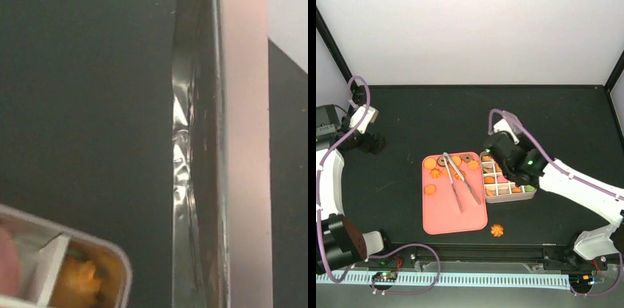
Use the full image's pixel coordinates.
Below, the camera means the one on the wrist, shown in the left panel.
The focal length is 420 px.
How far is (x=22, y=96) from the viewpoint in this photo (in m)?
0.337

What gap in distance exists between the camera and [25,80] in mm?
343

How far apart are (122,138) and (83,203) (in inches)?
2.69

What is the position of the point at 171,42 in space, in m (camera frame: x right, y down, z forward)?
(0.020, -0.116, 0.443)

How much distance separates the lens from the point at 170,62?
17.01 inches

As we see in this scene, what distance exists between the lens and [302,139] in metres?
0.516

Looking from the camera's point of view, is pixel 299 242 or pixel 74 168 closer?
pixel 74 168

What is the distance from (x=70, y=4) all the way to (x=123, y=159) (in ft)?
0.482

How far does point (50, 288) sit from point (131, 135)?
6.45 inches

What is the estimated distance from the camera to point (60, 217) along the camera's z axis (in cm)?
32.0

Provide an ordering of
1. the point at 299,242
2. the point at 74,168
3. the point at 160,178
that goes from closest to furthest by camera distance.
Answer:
the point at 74,168, the point at 160,178, the point at 299,242

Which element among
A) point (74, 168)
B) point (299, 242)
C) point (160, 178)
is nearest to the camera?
point (74, 168)

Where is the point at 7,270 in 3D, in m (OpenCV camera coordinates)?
(-0.077, 0.063, 0.245)

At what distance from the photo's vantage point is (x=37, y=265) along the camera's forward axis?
262 mm

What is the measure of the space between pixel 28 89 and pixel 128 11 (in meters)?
0.142

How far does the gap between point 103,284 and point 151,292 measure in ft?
0.250

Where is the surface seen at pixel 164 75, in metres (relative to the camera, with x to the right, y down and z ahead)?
(0.012, -0.077, 0.422)

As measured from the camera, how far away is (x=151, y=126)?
15.45 inches

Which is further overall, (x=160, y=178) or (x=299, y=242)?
(x=299, y=242)

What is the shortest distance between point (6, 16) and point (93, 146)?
12.0cm

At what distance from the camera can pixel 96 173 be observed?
0.347 metres

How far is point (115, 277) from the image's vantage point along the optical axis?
0.887 feet
